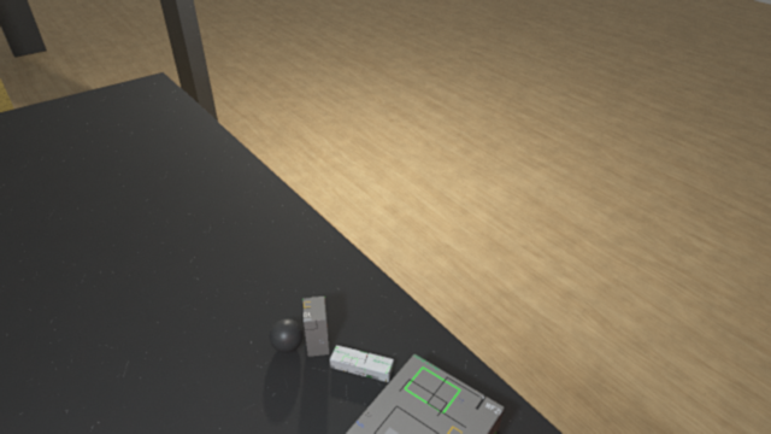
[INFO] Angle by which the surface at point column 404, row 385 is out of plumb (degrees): 90°
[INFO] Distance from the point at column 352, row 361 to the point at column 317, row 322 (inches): 2.6in
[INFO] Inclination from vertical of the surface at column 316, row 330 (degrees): 0°
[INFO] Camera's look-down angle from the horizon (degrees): 38°
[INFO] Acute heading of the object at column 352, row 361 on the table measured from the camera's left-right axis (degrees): 16°
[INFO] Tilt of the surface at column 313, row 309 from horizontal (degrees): 0°
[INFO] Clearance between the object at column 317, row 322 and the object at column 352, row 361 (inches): 0.4in
